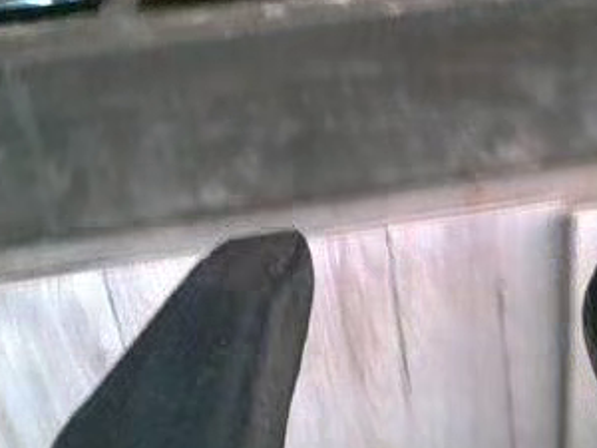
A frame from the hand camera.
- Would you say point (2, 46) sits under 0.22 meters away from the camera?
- no
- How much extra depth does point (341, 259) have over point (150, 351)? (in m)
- approximately 0.258 meters
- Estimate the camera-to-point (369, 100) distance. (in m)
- approximately 0.294 meters
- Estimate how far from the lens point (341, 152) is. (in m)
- approximately 0.304 meters
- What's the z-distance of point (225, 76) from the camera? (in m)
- approximately 0.288 meters
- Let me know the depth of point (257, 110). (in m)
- approximately 0.294 meters
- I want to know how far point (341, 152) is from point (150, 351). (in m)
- approximately 0.236 meters
